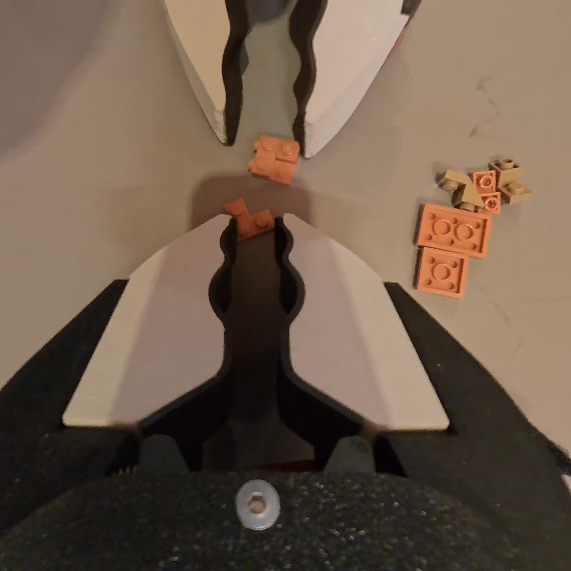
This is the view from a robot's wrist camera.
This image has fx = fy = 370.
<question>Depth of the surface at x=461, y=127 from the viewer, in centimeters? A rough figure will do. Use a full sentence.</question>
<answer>The estimated depth of the surface at x=461, y=127 from the camera is 15 centimeters.</answer>
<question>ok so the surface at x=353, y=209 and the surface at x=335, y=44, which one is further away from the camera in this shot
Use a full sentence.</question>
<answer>Out of the surface at x=353, y=209 and the surface at x=335, y=44, the one further from the camera is the surface at x=353, y=209.</answer>
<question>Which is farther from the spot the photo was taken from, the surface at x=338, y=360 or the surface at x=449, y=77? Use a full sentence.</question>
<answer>Comparing the surface at x=338, y=360 with the surface at x=449, y=77, the object at greater depth is the surface at x=449, y=77.</answer>
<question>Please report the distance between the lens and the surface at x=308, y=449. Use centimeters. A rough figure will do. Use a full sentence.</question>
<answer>From the lens, the surface at x=308, y=449 is about 14 centimeters away.</answer>
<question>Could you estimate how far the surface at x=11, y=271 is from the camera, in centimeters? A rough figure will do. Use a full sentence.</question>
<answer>The distance between the lens and the surface at x=11, y=271 is 15 centimeters.</answer>
